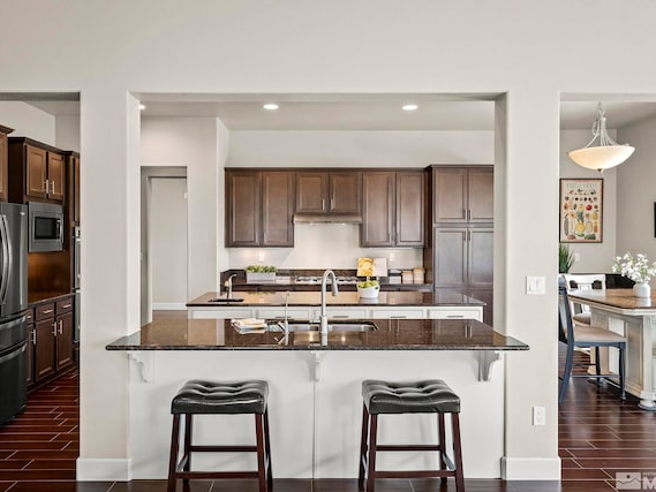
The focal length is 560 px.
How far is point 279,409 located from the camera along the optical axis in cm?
326

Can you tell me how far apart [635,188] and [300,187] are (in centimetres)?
423

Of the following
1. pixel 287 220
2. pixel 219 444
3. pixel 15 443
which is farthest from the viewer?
pixel 287 220

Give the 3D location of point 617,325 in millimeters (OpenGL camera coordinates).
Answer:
(2731, -751, -5371)

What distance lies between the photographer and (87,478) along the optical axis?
126 inches

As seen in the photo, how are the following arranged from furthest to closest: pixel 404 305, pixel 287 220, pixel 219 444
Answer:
pixel 287 220 → pixel 404 305 → pixel 219 444

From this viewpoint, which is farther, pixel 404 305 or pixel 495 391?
pixel 404 305

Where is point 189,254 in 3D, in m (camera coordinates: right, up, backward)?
(-1.57, -0.09, -6.35)

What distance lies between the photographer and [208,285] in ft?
21.0

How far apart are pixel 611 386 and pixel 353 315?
2592mm

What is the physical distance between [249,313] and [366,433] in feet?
6.38

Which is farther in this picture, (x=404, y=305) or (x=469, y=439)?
(x=404, y=305)

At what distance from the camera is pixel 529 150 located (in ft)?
10.9

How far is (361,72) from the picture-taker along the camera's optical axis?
129 inches

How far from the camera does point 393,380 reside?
329cm

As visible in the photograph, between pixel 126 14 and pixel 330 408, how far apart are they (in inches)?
101

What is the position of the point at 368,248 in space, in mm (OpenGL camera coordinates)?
(512, -29, -7164)

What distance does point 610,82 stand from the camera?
3.29 m

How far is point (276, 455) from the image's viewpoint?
3.25m

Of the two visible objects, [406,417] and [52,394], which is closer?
[406,417]

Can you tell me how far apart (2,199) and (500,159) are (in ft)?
12.7

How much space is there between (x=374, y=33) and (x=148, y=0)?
1.33m

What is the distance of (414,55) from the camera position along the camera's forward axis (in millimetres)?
3280
